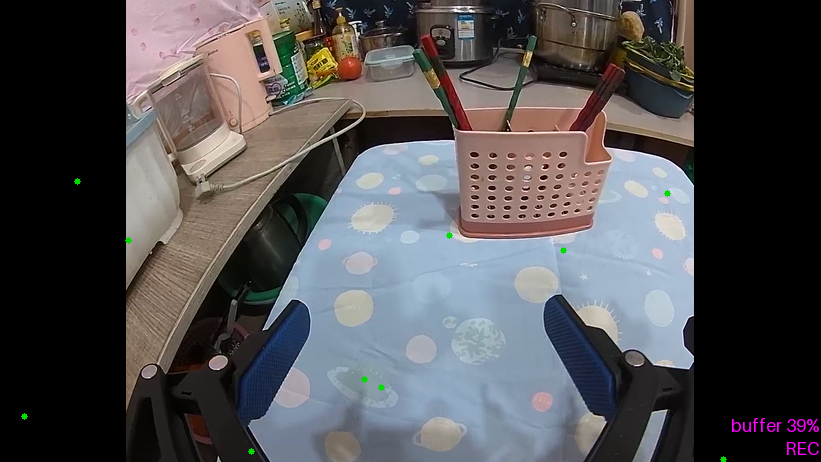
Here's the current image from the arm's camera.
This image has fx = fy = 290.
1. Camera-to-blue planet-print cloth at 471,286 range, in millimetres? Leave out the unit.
311
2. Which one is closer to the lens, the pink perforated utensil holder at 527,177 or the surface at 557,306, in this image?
surface at 557,306
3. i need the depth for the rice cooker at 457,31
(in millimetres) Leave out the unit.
665
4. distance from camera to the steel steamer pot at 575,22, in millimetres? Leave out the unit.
487
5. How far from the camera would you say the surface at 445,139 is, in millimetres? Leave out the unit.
628
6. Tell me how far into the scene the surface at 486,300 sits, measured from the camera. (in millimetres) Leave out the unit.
296
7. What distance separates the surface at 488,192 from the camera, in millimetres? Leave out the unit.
312
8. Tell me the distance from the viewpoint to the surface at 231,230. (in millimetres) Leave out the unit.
330
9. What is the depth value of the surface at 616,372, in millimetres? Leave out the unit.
58
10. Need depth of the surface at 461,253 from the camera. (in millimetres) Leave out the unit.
345
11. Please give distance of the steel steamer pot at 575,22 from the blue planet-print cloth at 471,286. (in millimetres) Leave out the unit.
685
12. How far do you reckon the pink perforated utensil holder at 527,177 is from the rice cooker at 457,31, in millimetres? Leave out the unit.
623
